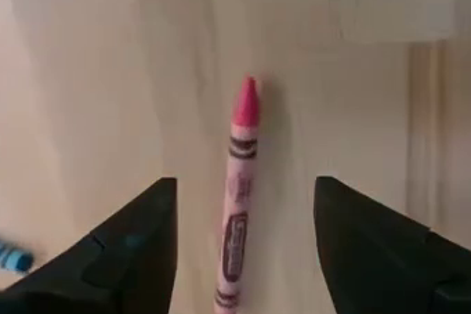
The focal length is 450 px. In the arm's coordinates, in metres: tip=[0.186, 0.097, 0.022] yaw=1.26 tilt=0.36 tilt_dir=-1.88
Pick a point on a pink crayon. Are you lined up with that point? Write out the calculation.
Pink crayon: pixel (235, 202)
Where the gripper would land: (281, 146)
Gap right in the image ≈ -0.012 m
Gap up in the image ≈ -0.019 m
Image right, in the arm's axes = (cos(yaw), sin(yaw)) = (cos(1.26), sin(1.26)) = (0.306, 0.952)
Image up, in the arm's axes = (-sin(yaw), cos(yaw)) = (-0.952, 0.306)
Move = gap right * image right + gap up * image up = -0.012 * (0.306, 0.952) + (-0.019) * (-0.952, 0.306) = (0.014, -0.017) m
Target = tip + move = (0.186, 0.097) + (0.014, -0.017) = (0.200, 0.080) m
Distance to move = sqrt(0.014^2 + (-0.017)^2) = 0.022 m
Lined up (within 0.02 m)? 0.022 >= 0.02, so no
